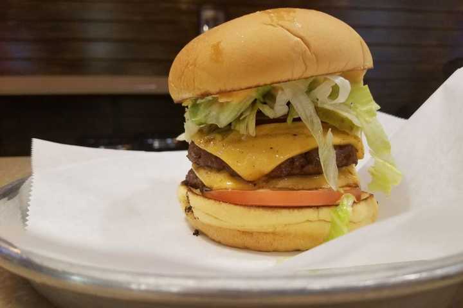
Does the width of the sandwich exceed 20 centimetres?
No
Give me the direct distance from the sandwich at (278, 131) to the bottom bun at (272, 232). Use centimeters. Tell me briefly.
Straight line: 5.7 centimetres.
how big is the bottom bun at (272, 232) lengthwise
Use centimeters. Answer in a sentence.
I make the bottom bun at (272, 232) about 10.3 centimetres.
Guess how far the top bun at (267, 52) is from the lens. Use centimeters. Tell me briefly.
39.2 centimetres, roughly.
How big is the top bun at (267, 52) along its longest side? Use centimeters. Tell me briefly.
Estimated 10.4 centimetres.
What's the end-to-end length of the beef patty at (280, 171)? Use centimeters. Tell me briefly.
close to 9.6 centimetres
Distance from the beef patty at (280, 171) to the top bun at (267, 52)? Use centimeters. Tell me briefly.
Roughly 6.7 centimetres in a straight line.
